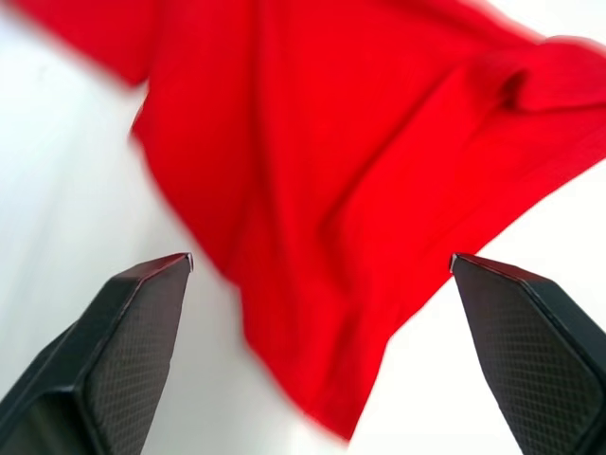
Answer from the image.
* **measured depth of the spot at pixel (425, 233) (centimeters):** 18.7
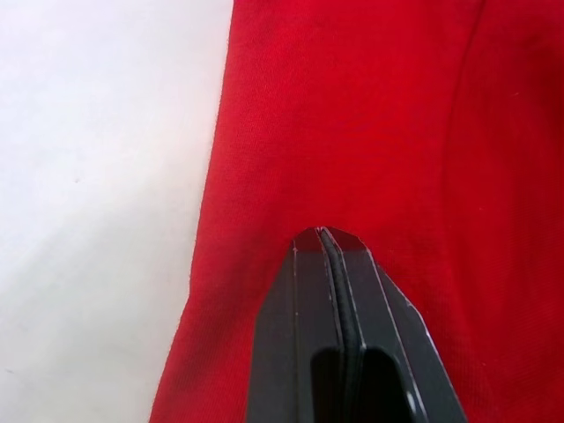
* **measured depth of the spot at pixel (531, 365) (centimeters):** 8.0
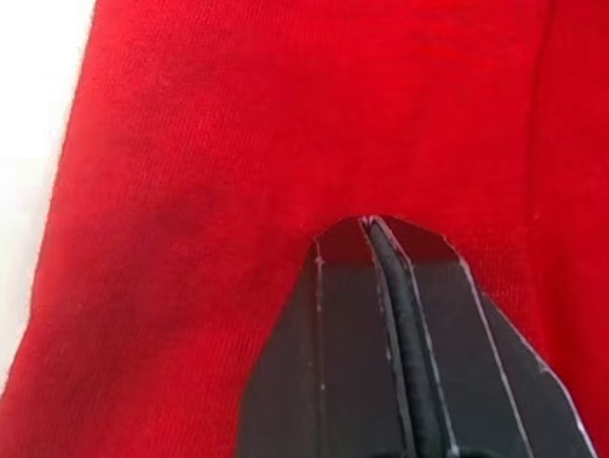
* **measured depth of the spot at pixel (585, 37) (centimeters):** 10.3
